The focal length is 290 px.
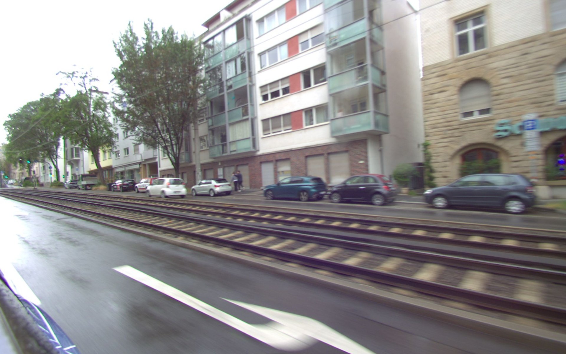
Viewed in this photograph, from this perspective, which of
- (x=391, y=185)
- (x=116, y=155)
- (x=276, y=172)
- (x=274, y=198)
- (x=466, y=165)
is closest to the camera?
(x=391, y=185)

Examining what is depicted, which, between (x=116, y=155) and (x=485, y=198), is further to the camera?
(x=116, y=155)

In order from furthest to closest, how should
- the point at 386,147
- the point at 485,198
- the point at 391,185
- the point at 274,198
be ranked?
1. the point at 386,147
2. the point at 274,198
3. the point at 391,185
4. the point at 485,198

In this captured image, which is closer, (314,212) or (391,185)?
(314,212)

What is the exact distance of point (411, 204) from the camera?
14.4 meters

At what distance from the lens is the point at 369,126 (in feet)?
60.0

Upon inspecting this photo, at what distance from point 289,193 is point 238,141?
10915 millimetres

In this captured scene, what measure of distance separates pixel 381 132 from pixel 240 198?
11.0m

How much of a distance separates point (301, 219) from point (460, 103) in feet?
37.4

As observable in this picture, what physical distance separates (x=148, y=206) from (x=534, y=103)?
18.7 meters

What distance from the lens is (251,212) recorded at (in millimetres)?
12849

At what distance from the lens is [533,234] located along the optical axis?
6636mm

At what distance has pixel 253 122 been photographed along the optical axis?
25.9 meters

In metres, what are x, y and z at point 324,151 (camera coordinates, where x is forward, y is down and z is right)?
(21.26, -1.75, 3.28)

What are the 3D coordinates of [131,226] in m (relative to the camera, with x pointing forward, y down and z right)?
(10.49, 1.75, -5.25)

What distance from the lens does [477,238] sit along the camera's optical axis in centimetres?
716

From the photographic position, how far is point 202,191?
2373 centimetres

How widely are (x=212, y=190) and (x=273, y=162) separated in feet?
18.1

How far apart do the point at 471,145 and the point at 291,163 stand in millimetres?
11996

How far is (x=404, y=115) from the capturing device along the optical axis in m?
25.0

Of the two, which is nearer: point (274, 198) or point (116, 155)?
point (274, 198)

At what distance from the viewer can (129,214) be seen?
1431 cm

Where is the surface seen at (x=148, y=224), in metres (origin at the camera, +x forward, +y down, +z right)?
(11.14, 1.78, -4.93)
